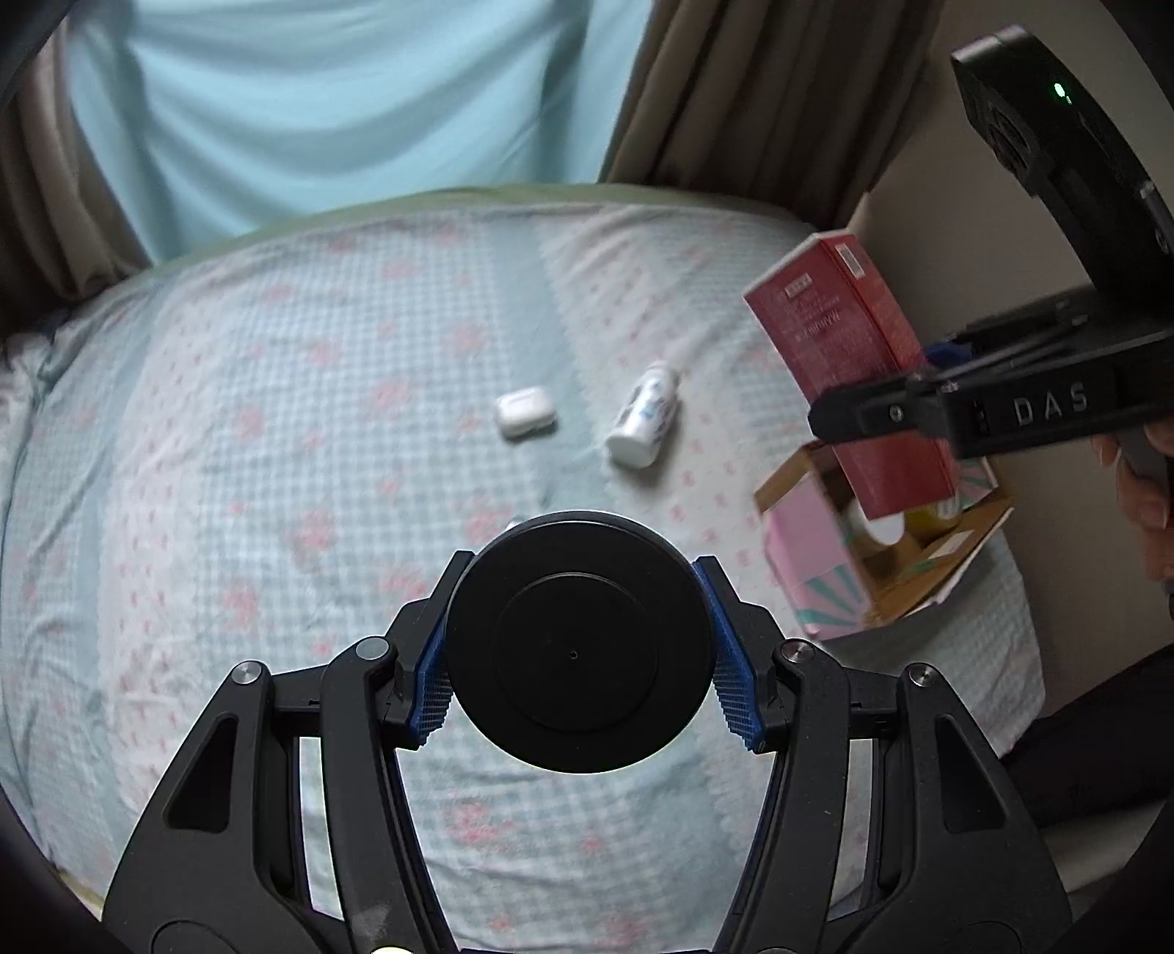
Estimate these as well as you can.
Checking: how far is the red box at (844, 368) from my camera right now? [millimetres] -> 147 millimetres
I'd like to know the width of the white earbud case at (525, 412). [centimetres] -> 5.9 centimetres
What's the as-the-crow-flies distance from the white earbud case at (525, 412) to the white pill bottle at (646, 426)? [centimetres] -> 11.5 centimetres
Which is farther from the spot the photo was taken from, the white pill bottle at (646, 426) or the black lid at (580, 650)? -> the white pill bottle
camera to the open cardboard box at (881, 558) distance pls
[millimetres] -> 416 millimetres
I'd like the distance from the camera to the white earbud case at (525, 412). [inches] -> 16.9 inches
